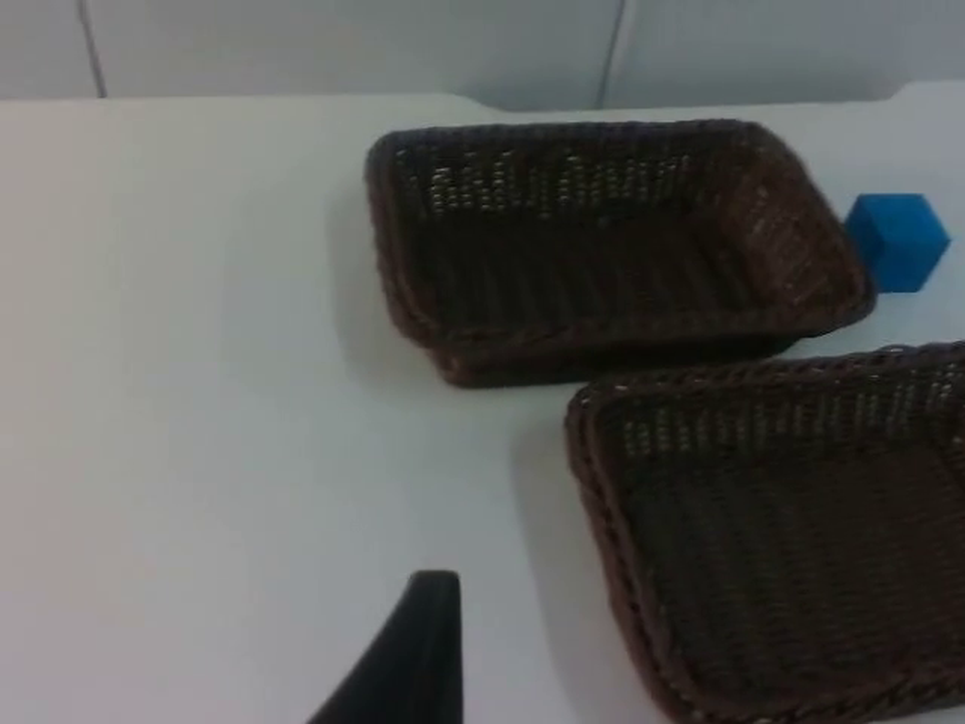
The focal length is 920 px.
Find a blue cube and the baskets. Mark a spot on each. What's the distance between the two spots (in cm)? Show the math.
Blue cube: pixel (900, 237), depth ≈ 62.1 cm
Baskets: pixel (588, 257), depth ≈ 62.4 cm
Difference across the image ≈ 20.7 cm
Depth difference = 62.4 - 62.1 = 0.3 cm
Straight-line distance = sqrt(difference across the image^2 + depth difference^2) = sqrt(20.7^2 + 0.3^2) = 20.7 cm
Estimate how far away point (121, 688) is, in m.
0.425
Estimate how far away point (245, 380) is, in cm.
54.6
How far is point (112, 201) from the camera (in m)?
0.633
